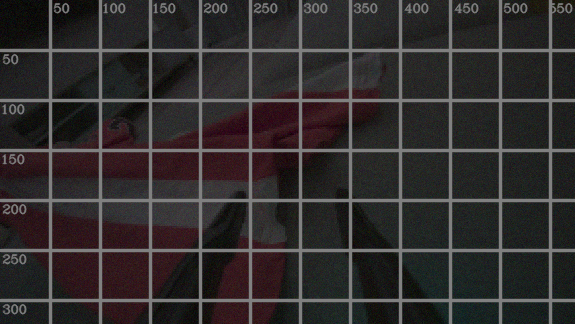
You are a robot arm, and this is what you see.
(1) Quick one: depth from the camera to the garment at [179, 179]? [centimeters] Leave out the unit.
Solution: 16.5
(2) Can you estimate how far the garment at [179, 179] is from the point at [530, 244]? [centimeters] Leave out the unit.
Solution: 20.3
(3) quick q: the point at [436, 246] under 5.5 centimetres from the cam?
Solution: nope
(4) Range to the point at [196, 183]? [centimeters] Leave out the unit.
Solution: 16.1
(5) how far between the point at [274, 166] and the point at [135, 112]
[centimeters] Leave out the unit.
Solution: 273.2
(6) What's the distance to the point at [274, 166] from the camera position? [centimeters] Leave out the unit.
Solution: 13.8
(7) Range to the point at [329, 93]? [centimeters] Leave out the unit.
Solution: 18.7
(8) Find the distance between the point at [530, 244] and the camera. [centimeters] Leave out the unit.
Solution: 9.2
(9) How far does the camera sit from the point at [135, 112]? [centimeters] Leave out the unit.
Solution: 226.5
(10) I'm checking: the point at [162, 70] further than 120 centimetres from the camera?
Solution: yep
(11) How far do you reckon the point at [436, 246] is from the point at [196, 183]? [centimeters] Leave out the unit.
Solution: 15.2
